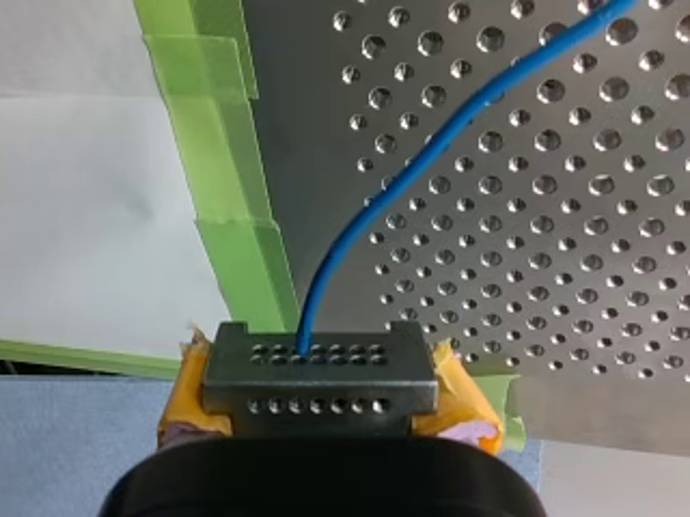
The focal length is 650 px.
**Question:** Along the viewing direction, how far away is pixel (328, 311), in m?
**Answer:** 0.348m

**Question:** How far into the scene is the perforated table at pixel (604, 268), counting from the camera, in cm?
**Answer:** 28.6cm

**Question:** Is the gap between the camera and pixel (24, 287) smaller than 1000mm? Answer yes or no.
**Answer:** yes

